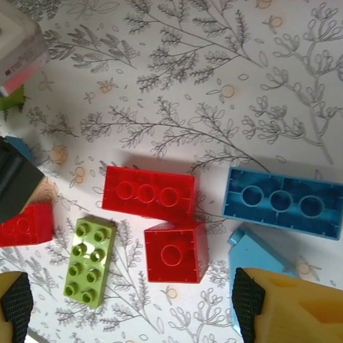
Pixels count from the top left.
Say how far the tool tip is from the small square red plastic brick near (173, 250). (in millimetres) Just the number. Answer: 97
